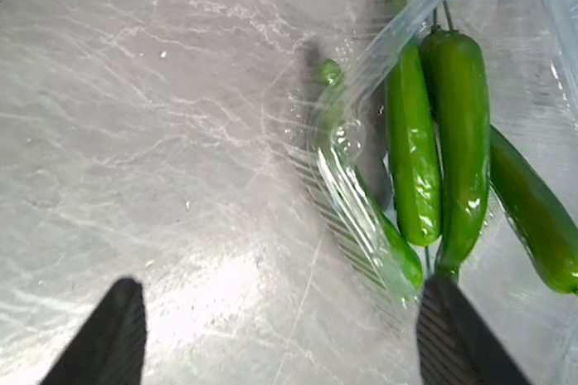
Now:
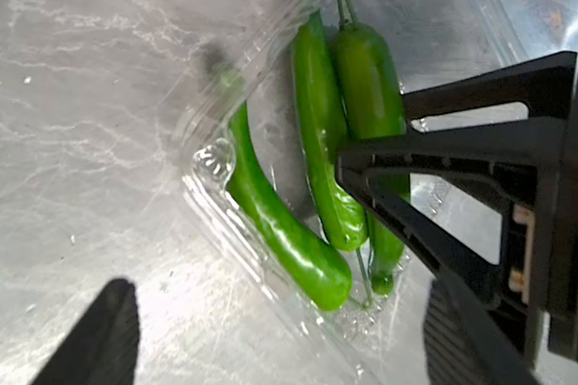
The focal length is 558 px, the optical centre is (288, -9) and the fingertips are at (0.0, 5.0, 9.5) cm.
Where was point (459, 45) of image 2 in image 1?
[516, 67]
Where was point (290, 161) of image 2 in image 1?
[371, 157]
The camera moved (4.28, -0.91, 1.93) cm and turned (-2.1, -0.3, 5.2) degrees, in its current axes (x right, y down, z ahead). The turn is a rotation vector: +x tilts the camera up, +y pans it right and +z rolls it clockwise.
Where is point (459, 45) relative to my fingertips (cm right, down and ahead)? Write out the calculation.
In image 1: (516, 67)
Lens distortion: small
Corrected for the turn = (516, 67) rotated by (2.1, 0.3, -5.2) degrees = (524, 25)
Parallax in x = 524 - 459 = 65 px
Pixels from centre = 524 - 288 = 236 px
Depth = (focal length · move right - pixels from centre · move ahead) / parallax = (558 · 4.28 - 236 · 1.93) / 65 = (2388.24 - 455.48) / 65 = 1932.76 / 65 = 29.7 cm
Right of the camera ≈ 9.2 cm
Down from the camera ≈ 2.7 cm
From the fingertips = (right, down, depth) - fingertips = (9.2, 2.7, 29.7) - (0.0, 5.0, 9.5) = (9.2, -2.3, 20.2) cm
If I closed now, would that point be between the fingertips? no
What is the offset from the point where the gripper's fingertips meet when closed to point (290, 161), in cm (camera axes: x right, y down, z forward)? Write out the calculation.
In image 1: (371, 157)
Lens distortion: small
Corrected for the turn = (371, 157) rotated by (2.1, 0.3, -5.2) degrees = (387, 127)
Parallax in x = 387 - 290 = 97 px
Pixels from centre = 387 - 288 = 99 px
Depth = (focal length · move right - pixels from centre · move ahead) / parallax = (558 · 4.28 - 99 · 1.93) / 97 = (2388.24 - 191.07) / 97 = 2197.17 / 97 = 22.7 cm
Right of the camera ≈ 0.1 cm
Down from the camera ≈ 6.5 cm
From the fingertips = (right, down, depth) - fingertips = (0.1, 6.5, 22.7) - (0.0, 5.0, 9.5) = (0.1, 1.5, 13.2) cm
If I closed now, would that point be between the fingertips? no
